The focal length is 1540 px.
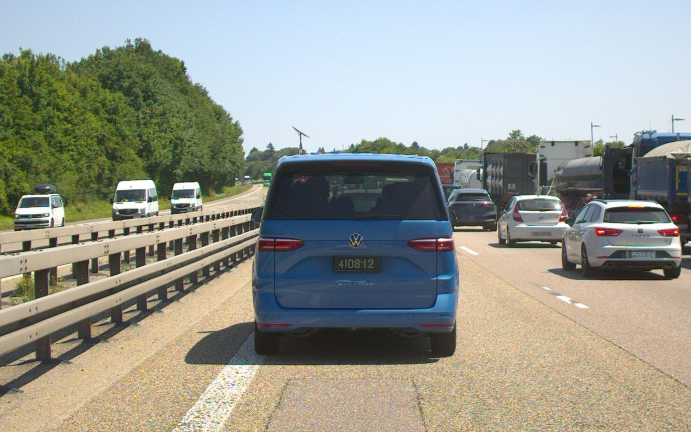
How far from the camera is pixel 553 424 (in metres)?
10.2

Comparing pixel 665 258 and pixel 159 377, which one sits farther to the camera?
pixel 665 258

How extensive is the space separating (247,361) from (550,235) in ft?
96.6

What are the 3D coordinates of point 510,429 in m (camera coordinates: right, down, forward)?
(1.07, 1.38, 10.03)

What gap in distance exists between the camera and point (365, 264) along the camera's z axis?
1349cm

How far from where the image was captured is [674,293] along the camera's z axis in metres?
23.4

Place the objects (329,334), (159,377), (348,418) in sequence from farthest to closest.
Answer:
(329,334)
(159,377)
(348,418)

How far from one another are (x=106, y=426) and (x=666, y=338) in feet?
26.4

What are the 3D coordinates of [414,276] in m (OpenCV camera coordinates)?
(0.60, 0.52, 13.40)

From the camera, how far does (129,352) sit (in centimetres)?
1472

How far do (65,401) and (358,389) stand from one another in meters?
2.28

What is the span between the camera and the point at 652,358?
47.0 feet

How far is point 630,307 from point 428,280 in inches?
311

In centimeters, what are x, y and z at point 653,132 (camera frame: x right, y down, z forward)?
(893, -241, 4466)

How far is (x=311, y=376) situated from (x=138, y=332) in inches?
182

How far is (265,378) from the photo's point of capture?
12.8 meters

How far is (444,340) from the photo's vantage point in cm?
1417

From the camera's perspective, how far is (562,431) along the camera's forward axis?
9931mm

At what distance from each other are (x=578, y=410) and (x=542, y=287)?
1424cm

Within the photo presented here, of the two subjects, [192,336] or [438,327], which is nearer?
[438,327]

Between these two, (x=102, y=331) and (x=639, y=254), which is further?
(x=639, y=254)

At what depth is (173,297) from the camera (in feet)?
71.0

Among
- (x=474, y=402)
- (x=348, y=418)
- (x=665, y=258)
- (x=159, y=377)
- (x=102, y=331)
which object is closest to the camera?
(x=348, y=418)
